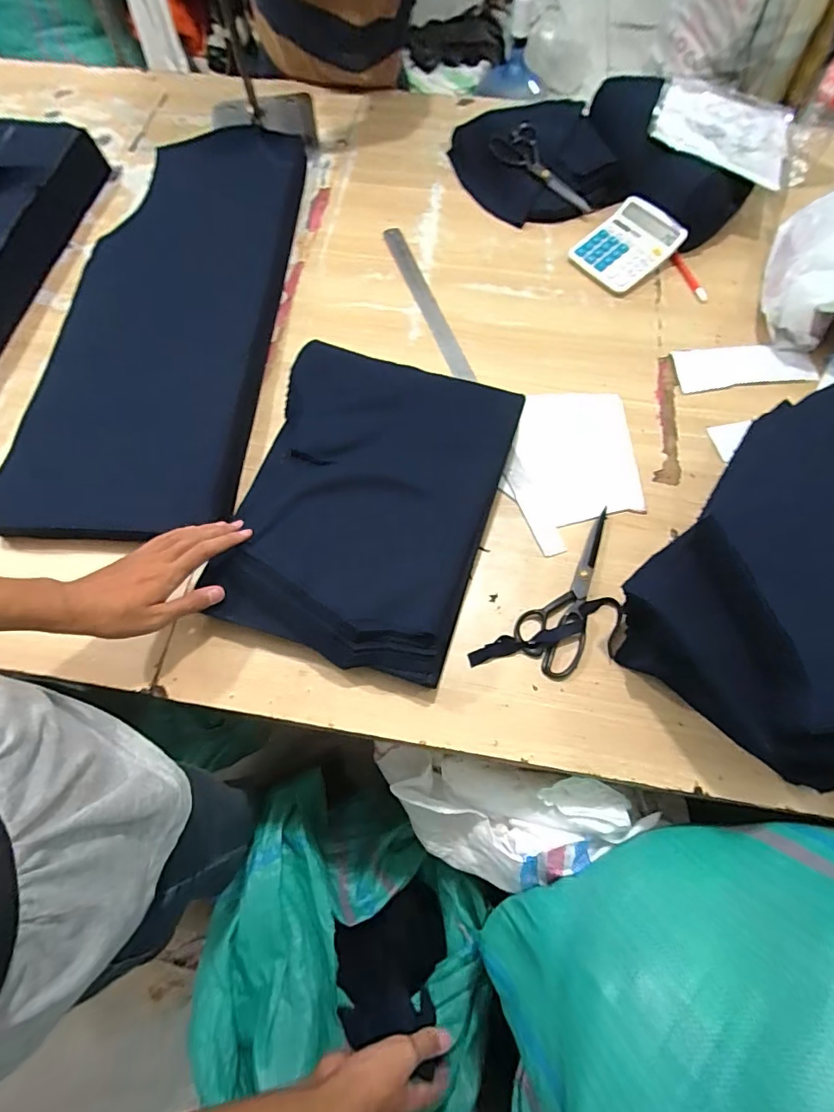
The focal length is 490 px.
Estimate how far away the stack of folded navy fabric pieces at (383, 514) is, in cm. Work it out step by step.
Endpoints: (431, 372), (338, 668)
Actual size ≈ 37.6 cm
Size in the image = sqrt((431 - 338)^2 + (668 - 372)^2) = 310 px
Depth = focal length * actual size / size in the image = 490 * 37.6 / 310 = 59.4 cm
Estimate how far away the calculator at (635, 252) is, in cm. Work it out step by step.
Endpoints: (591, 279), (664, 212)
Actual size ≈ 16.5 cm
Size in the image = sqrt((664 - 591)^2 + (279 - 212)^2) = 99 px
Depth = focal length * actual size / size in the image = 490 * 16.5 / 99 = 81.7 cm
